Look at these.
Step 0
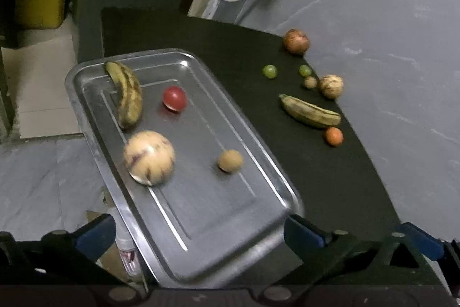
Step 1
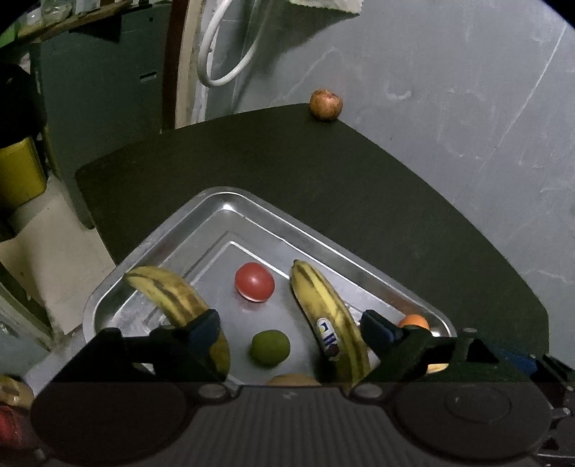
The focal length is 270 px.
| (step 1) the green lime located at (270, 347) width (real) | 29mm |
